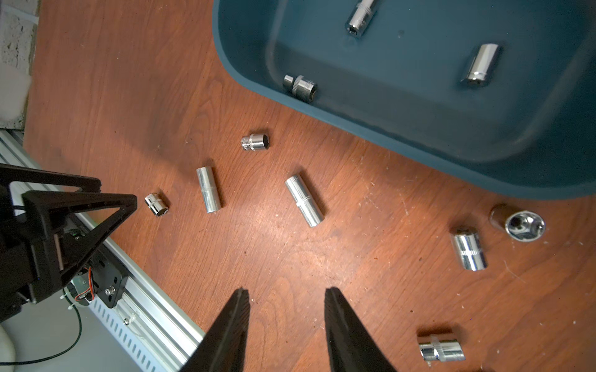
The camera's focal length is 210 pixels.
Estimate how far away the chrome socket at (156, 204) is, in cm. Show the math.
Real size: about 3.1 cm
Endpoints: (148, 194), (163, 214)
Apparent size = sqrt((163 - 148)^2 + (214 - 194)^2) = 25 px
Depth = focal length * real size / apparent size = 210 * 3.1 / 25 = 26.0 cm
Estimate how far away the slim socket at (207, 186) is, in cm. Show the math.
Real size: about 4.7 cm
Endpoints: (203, 167), (214, 211)
Apparent size = sqrt((214 - 203)^2 + (211 - 167)^2) = 45 px
Depth = focal length * real size / apparent size = 210 * 4.7 / 45 = 21.9 cm
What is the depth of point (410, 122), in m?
0.164
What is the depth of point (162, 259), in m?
0.283
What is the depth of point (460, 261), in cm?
15.5
